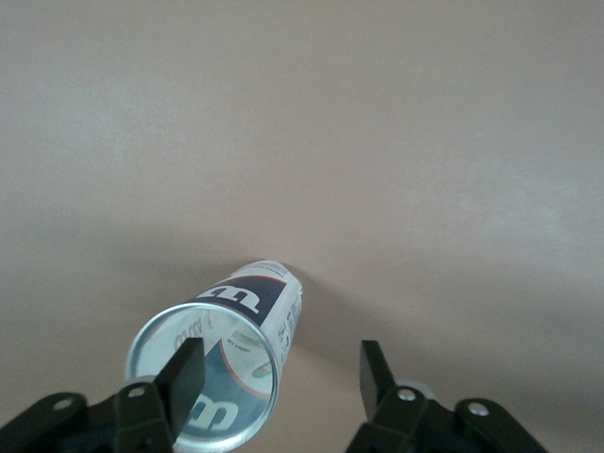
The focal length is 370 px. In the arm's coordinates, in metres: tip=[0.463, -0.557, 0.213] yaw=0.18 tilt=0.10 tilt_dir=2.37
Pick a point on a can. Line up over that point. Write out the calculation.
Can: at (243, 318)
Where the gripper would land: (307, 289)
Error right in the image ~ -0.021 m
Error up in the image ~ 0.017 m (as if seen from straight overhead; perspective puts the point's pixel below the landing spot)
Image right, in the arm's axes = (cos(yaw), sin(yaw)) = (cos(0.18), sin(0.18)) = (0.984, 0.179)
Image up, in the arm's axes = (-sin(yaw), cos(yaw)) = (-0.179, 0.984)
Move = error right * image right + error up * image up = -0.021 * (0.984, 0.179) + 0.017 * (-0.179, 0.984) = (-0.024, 0.013) m
Goal = tip + move = (0.463, -0.557) + (-0.024, 0.013) = (0.439, -0.544) m
Length of the move = sqrt((-0.024)**2 + 0.013**2) = 0.027 m
Lined up to begin with (within 0.02 m)? 0.027 >= 0.02, so no
